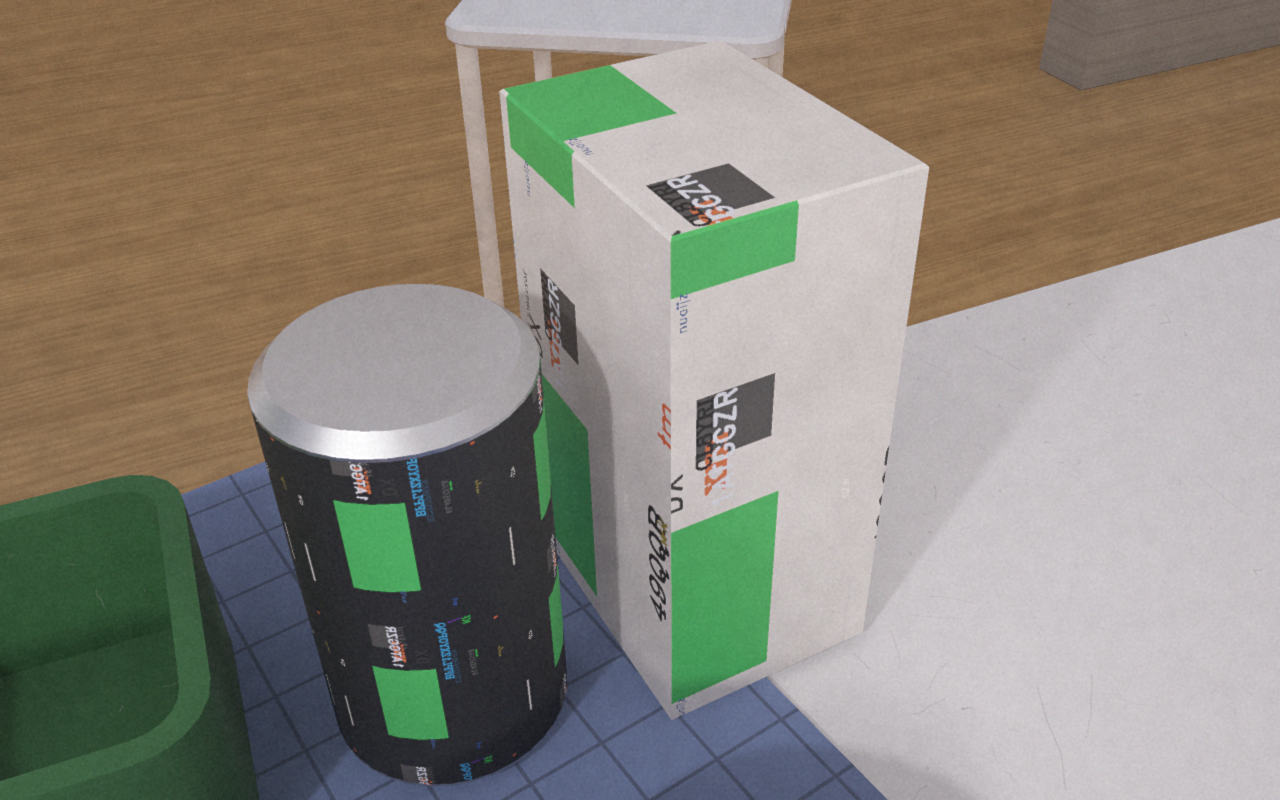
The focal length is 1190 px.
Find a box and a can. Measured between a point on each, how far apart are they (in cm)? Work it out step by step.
Box: at (712, 353), depth ≈ 26.4 cm
Can: at (420, 524), depth ≈ 25.8 cm
Difference in the image plane ≈ 7.4 cm
Depth difference = 26.4 - 25.8 = 0.6 cm
Distance = √(difference in the image plane² + depth difference²) = √(7.4² + 0.6²) = 7.4 cm
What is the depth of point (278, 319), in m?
1.820
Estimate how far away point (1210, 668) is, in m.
0.349
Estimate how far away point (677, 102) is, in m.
0.294
